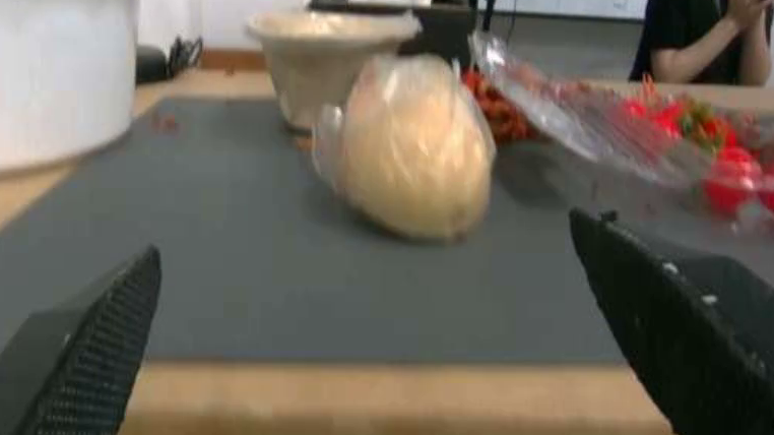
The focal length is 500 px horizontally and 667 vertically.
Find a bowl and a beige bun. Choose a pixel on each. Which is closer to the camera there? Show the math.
Bowl: at (316, 52), depth ~ 36.3 cm
Beige bun: at (417, 146), depth ~ 23.0 cm
Depths: 23.0 < 36.3
Answer: beige bun
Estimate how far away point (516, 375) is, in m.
0.165
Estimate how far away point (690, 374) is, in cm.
8.1
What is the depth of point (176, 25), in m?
0.759
